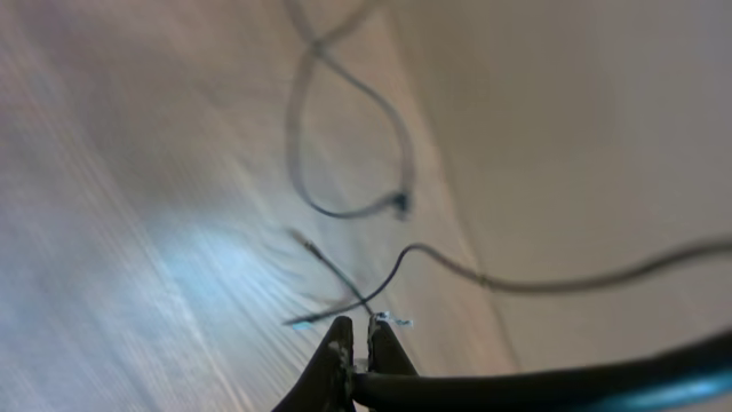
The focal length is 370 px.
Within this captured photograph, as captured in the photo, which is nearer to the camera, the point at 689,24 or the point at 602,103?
the point at 689,24

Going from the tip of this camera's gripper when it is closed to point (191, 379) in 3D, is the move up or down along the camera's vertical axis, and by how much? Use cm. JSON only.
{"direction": "down", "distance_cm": 15.0}

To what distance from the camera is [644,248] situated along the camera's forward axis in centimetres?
36.9

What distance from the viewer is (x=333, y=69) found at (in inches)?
18.19

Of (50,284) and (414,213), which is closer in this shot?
(50,284)

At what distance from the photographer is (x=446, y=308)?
1.839ft

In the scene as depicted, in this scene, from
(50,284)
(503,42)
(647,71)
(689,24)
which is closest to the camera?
(689,24)

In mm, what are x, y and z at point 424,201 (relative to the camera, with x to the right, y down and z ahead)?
(83, -7, 536)

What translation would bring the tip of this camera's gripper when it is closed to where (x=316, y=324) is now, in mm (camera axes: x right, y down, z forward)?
(-62, 112, 365)

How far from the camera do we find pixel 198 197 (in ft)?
1.285

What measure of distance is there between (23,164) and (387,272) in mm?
398

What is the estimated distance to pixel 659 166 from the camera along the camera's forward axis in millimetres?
325

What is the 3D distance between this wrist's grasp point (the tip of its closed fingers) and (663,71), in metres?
0.338

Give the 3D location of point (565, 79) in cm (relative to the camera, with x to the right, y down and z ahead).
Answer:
(19.1, -12.2, 35.4)

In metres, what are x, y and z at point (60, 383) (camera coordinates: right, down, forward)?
(-0.283, 0.163, 0.339)

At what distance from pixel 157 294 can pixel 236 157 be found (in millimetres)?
163

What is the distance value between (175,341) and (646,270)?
493mm

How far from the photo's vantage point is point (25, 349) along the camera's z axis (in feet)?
1.072

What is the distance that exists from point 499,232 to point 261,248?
0.323m

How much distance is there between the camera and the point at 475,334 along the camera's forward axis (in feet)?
1.940

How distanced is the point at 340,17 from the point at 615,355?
0.546 m

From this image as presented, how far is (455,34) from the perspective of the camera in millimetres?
430

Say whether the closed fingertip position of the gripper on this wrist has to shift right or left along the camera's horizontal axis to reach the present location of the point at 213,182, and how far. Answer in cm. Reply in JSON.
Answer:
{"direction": "left", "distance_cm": 16.4}

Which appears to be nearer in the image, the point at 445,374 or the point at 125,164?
the point at 125,164

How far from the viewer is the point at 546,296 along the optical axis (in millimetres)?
509

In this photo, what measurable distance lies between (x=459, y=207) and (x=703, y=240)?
289 millimetres

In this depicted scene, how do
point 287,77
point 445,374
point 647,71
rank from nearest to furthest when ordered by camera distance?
point 647,71 < point 287,77 < point 445,374
